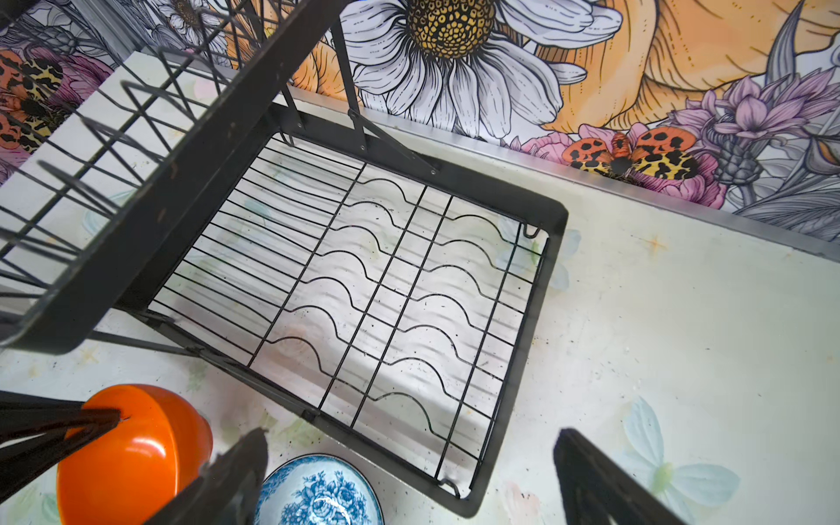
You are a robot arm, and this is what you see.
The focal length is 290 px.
The blue floral bowl at (316, 491): left or right of the hand?
=> That's left.
how far forward must the claw go to be level with the blue floral bowl at (316, 491)
(in centimetres)
=> Roughly 10.9cm.
my fingertips and the orange bowl at (120, 478), less than 40cm apart? Reply YES or NO.
=> YES
In the tool frame, what's the up-or-down component of the offset to the blue floral bowl at (316, 491) from the tool axis, in centimetres?
=> Estimate: 21.6cm down.
